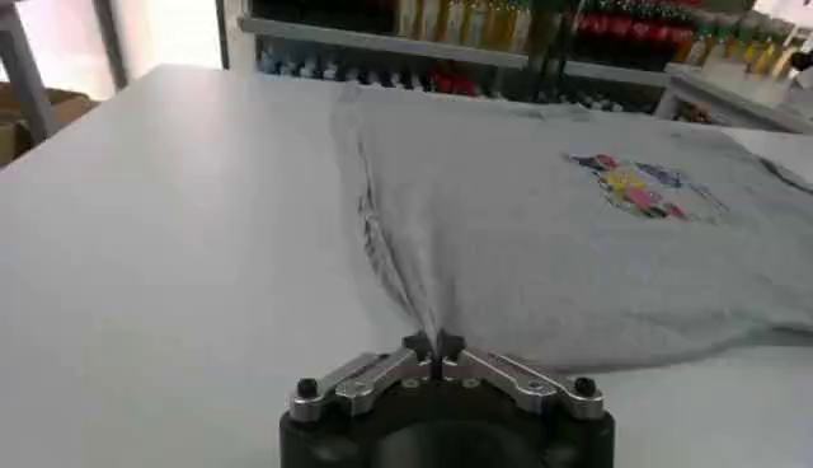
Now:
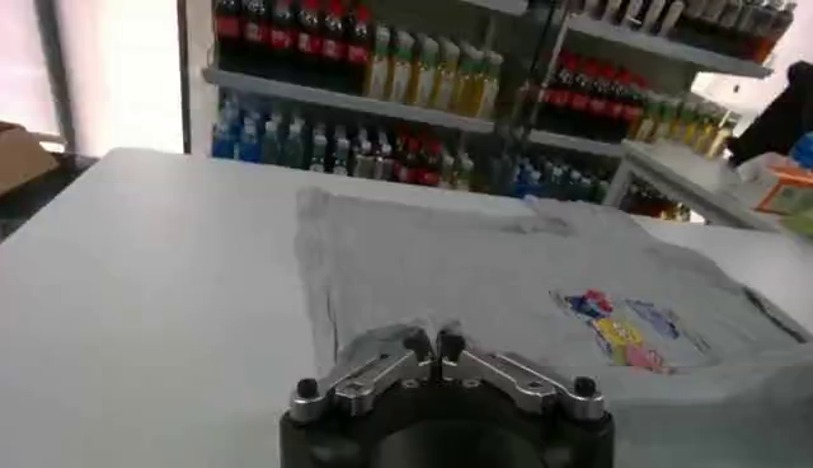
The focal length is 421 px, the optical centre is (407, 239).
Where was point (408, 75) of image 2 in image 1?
[437, 10]
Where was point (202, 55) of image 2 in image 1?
[237, 4]
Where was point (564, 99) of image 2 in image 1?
[603, 25]
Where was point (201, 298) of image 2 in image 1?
[236, 163]
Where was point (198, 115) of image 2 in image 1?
[237, 62]
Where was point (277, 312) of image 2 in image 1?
[302, 174]
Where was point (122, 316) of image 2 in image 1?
[171, 172]
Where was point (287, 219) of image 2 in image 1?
[313, 114]
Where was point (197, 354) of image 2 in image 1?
[233, 197]
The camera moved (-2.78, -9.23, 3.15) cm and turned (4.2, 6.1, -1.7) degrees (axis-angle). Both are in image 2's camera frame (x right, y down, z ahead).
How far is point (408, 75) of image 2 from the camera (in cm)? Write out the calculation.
Same point in image 1: (437, 10)
Lens distortion: small
With the camera's turn undone = (437, 10) rotated by (-4.2, -6.1, 1.7) degrees = (398, 49)
Parallax in y = 49 - 75 = -26 px
Pixels from centre = 49 - 239 = -190 px
Depth = (focal length · move down - pixels from centre · move ahead) / parallax = (421 · (-9.23) - (-190) · 3.15) / (-26) = (-3885.83 - (-598.5)) / (-26) = -3287.33 / (-26) = 126.4 cm
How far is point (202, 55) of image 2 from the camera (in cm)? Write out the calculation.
Same point in image 1: (237, 4)
Lens distortion: small
With the camera's turn undone = (237, 4) rotated by (-4.2, -6.1, 1.7) degrees = (197, 27)
Parallax in y = 27 - 55 = -28 px
Pixels from centre = 27 - 239 = -212 px
Depth = (focal length · move down - pixels from centre · move ahead) / parallax = (421 · (-9.23) - (-212) · 3.15) / (-28) = (-3885.83 - (-667.8)) / (-28) = -3218.03 / (-28) = 114.9 cm
